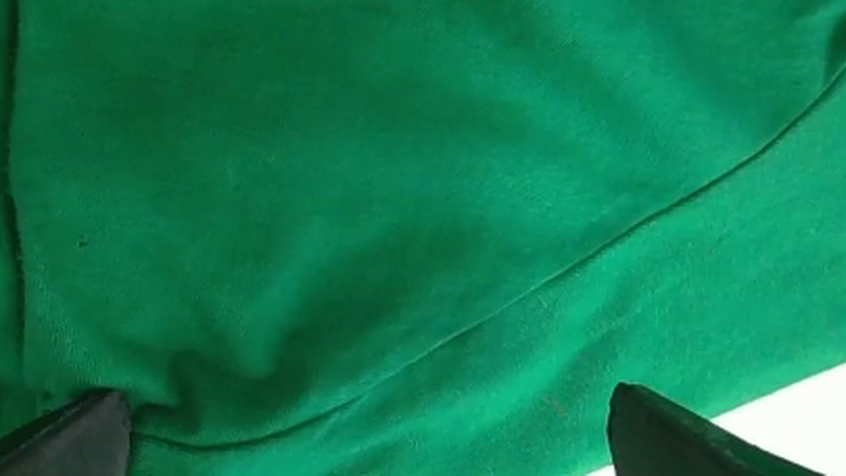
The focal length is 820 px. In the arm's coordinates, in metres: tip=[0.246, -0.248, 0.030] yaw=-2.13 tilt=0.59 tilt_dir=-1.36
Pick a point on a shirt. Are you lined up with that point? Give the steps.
Shirt: at (326, 109)
Where the gripper would land: (334, 383)
Error right in the image ~ 0.002 m
Error up in the image ~ 0.051 m
Image right, in the arm's axes = (cos(yaw), sin(yaw)) = (cos(-2.13), sin(-2.13)) = (-0.531, -0.848)
Image up, in the arm's axes = (-sin(yaw), cos(yaw)) = (0.848, -0.531)
Move = error right * image right + error up * image up = 0.002 * (-0.531, -0.848) + 0.051 * (0.848, -0.531) = (0.042, -0.029) m
New position = tip + move = (0.246, -0.248) + (0.042, -0.029) = (0.288, -0.277) m
Length of the move = sqrt(0.042**2 + (-0.029)**2) = 0.051 m
Lined up (within 0.02 m)? 0.051 >= 0.02, so no
